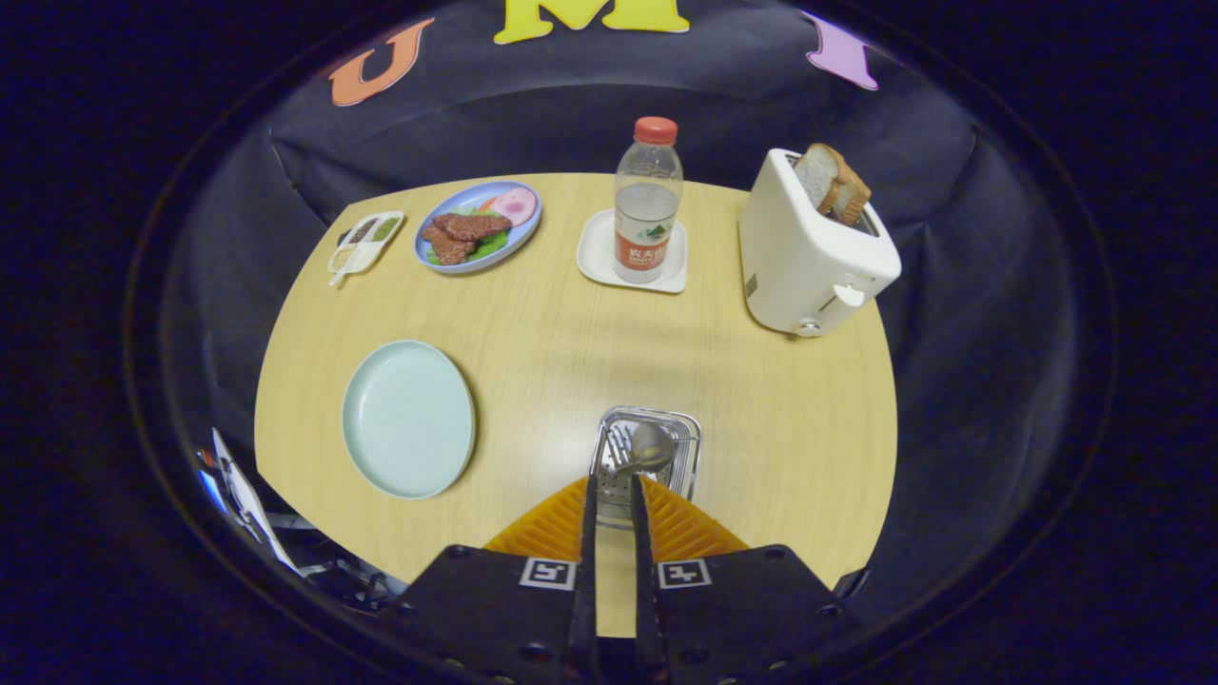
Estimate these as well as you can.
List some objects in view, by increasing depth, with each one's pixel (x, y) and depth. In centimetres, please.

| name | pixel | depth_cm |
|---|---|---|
| bread slice | [825, 176] | 20.1 |
| clear plastic bottle | [649, 181] | 21.1 |
| white toaster | [805, 271] | 23.0 |
| metal wire basket | [613, 492] | 26.7 |
| metal tongs | [650, 447] | 27.4 |
| light blue plate | [408, 420] | 29.4 |
| brown cooked meat | [448, 251] | 35.7 |
| brown cooked meat | [459, 226] | 36.4 |
| white square tray | [595, 257] | 38.2 |
| light blue plate | [475, 195] | 41.5 |

